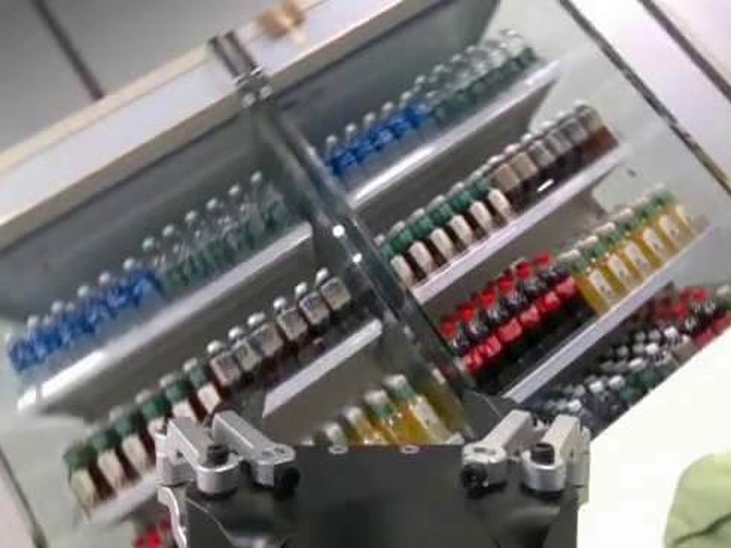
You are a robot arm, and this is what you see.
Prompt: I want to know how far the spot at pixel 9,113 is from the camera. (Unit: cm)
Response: 193 cm

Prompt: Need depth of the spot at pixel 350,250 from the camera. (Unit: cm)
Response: 123 cm

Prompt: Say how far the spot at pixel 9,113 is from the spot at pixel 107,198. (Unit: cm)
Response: 120 cm

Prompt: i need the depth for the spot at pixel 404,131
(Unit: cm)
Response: 152 cm

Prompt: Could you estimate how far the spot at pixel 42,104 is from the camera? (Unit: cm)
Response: 196 cm

